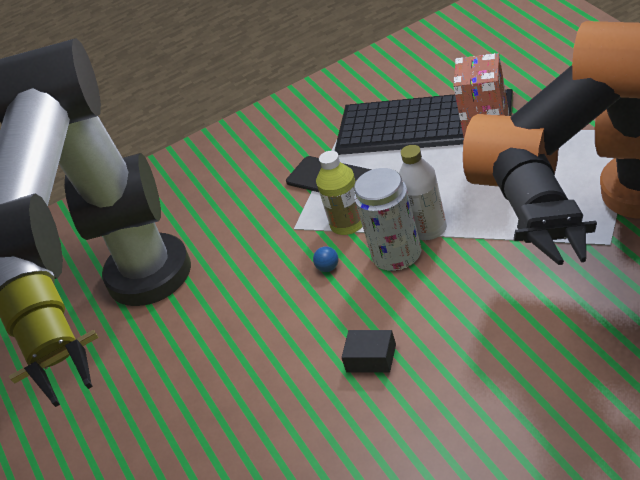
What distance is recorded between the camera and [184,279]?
6.371ft

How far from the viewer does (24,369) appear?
142.2 cm

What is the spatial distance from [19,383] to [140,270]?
0.834 feet

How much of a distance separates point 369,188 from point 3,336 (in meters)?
0.655

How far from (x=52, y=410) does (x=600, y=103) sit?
909 mm

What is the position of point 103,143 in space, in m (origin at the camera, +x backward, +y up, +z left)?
(-1.724, 0.138, 0.309)

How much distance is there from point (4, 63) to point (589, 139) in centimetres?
93.5

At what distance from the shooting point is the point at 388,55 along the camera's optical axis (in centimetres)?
229.1

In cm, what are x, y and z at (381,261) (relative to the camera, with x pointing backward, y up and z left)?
(-183.9, -3.3, -9.4)

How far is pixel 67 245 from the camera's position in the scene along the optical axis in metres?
2.093

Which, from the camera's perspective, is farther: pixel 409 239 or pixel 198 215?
pixel 198 215

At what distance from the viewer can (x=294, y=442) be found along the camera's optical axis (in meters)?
1.648

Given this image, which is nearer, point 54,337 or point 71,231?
point 54,337

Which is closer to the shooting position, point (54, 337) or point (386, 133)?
point (54, 337)

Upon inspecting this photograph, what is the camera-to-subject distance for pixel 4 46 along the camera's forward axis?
443.6cm

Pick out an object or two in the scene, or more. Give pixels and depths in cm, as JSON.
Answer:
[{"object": "ball", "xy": [325, 259], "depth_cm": 185.8}, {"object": "bottle", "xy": [338, 194], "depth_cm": 188.0}]

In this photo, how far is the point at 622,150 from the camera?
5.726ft

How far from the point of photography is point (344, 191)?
188.0 centimetres
